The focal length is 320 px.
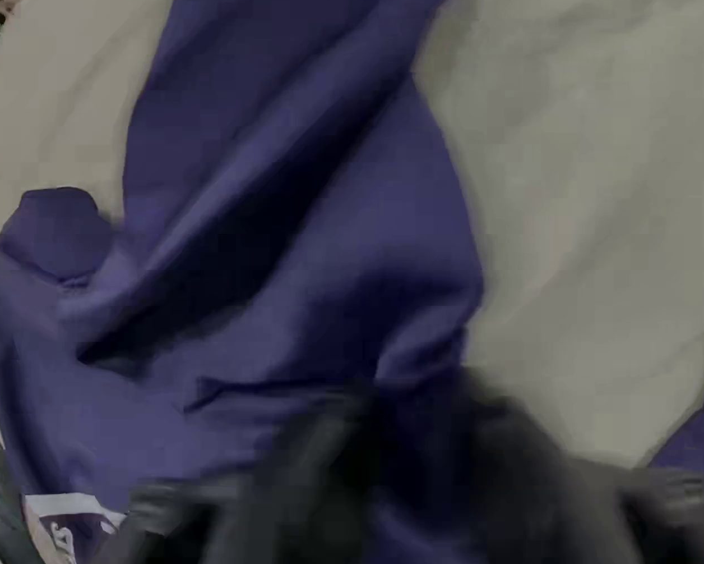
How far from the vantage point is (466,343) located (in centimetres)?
9.4

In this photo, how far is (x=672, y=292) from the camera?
88mm

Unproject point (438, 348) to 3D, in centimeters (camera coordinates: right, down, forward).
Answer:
(2.6, 2.1, 9.6)

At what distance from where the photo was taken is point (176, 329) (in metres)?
0.120

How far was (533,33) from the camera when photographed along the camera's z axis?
9.9 centimetres

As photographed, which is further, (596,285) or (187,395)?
(187,395)

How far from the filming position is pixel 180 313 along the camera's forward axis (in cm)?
11.9

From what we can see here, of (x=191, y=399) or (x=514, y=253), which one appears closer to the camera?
(x=514, y=253)

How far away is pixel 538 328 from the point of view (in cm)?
9.9

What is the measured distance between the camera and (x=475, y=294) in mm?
93

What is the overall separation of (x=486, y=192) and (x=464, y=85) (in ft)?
0.157

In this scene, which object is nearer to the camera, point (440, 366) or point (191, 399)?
point (440, 366)

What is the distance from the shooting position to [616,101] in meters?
0.092

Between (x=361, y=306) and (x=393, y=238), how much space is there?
2.4 cm

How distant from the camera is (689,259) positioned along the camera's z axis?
0.280 ft

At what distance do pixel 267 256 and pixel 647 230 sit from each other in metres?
0.152

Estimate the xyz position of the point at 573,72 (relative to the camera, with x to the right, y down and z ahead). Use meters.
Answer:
(0.095, -0.092, 0.096)

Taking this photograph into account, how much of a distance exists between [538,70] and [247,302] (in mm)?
151

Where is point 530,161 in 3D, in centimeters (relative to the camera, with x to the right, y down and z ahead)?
(6.7, -4.5, 10.1)

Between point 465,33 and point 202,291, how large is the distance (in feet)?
0.502

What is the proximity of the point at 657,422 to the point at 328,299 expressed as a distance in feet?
0.493
